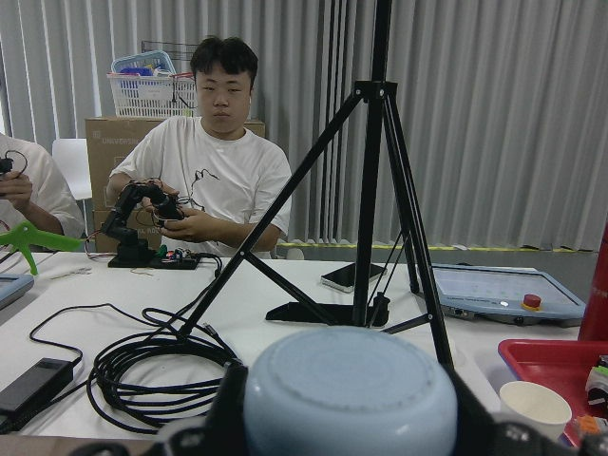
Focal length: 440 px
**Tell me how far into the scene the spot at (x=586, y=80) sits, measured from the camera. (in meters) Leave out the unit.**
3.22

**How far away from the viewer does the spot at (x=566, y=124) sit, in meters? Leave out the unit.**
3.30

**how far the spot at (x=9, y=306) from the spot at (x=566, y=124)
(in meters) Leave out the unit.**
3.64

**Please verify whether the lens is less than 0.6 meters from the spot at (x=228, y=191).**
no

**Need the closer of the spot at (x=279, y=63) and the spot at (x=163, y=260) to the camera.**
spot at (x=163, y=260)

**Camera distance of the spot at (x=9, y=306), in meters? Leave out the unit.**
0.81

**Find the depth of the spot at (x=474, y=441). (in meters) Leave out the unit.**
0.12

